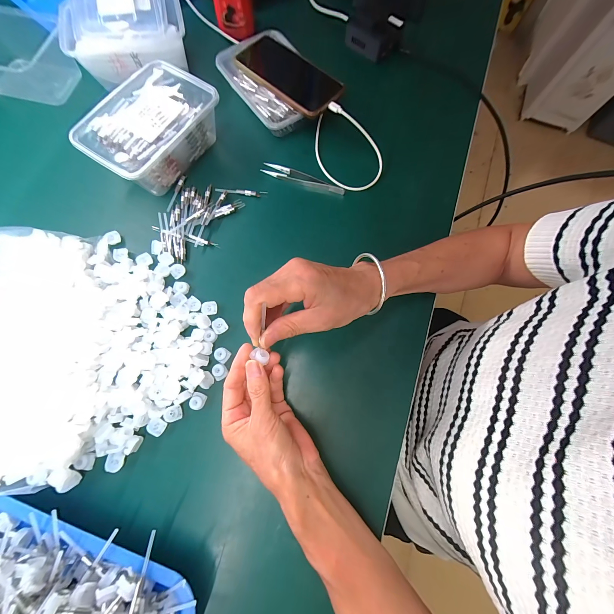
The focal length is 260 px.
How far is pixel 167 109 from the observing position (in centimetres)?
34.1

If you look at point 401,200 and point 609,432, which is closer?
point 609,432

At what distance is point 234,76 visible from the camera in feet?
1.33

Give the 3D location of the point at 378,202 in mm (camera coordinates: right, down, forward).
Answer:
(104, -153, 381)

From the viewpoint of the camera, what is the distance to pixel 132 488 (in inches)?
10.91

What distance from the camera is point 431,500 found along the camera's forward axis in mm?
324

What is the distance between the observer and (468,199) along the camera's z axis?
138.0 cm

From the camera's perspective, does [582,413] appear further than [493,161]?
No

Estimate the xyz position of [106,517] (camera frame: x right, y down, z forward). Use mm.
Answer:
(-207, 217, 268)

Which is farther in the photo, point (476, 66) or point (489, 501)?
point (476, 66)

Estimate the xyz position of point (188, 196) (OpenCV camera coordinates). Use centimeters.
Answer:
(-16.9, -15.6, 36.9)

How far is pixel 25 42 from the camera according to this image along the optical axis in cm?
44.0

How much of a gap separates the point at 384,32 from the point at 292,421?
0.62m

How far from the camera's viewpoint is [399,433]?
0.30 m

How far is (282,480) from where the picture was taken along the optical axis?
0.699 ft

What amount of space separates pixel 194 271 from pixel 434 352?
1.201 feet

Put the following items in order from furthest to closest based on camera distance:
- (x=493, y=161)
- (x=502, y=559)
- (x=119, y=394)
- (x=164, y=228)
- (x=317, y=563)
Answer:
(x=493, y=161)
(x=164, y=228)
(x=119, y=394)
(x=317, y=563)
(x=502, y=559)

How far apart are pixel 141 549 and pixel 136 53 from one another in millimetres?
629

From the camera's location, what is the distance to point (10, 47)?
1.435 ft

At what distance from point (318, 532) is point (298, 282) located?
0.689ft

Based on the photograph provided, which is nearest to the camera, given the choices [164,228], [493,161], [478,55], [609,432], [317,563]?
[609,432]

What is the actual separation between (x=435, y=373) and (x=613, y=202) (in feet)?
0.75

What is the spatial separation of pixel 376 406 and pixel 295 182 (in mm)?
326
